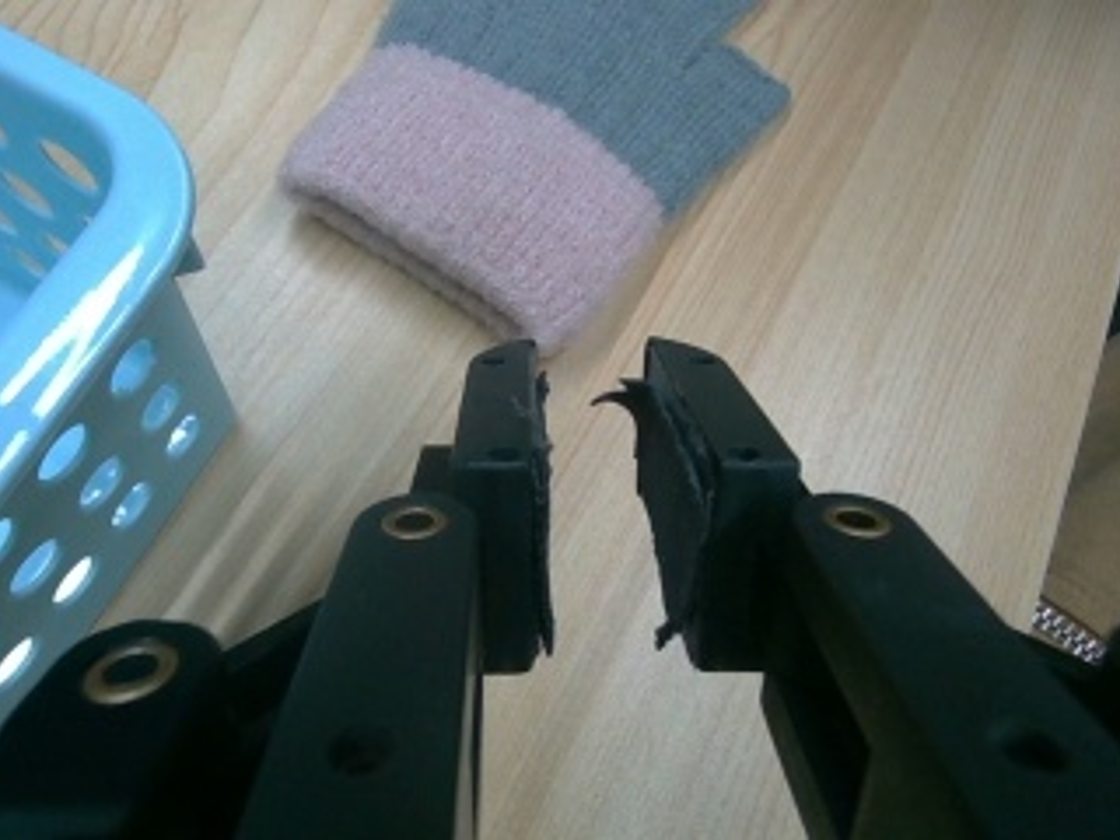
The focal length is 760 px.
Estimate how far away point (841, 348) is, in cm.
19.3
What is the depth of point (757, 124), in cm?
20.7
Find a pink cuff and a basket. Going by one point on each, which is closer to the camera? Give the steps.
Pink cuff: pixel (442, 166), depth ≈ 17.2 cm
Basket: pixel (15, 418), depth ≈ 7.7 cm
Compare the depths: 7.7 < 17.2
Closer: basket
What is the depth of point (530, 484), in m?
0.084
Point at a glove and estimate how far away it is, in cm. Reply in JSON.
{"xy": [530, 124], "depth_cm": 18.2}
